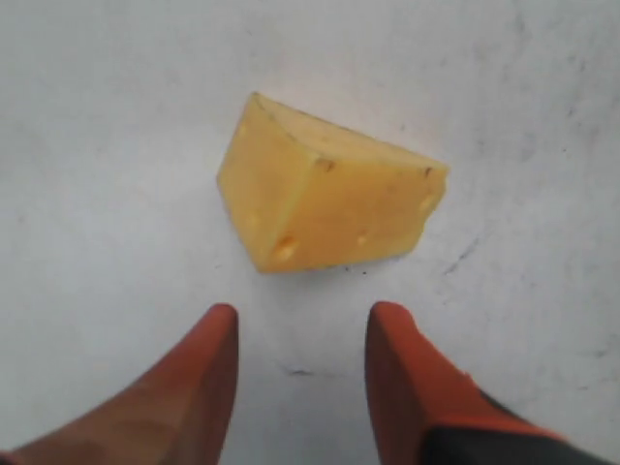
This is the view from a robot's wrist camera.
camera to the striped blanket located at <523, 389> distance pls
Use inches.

I'd need a view that shows the striped blanket, and this one doesn't.

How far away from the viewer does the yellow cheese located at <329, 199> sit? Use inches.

Its depth is about 4.7 in.

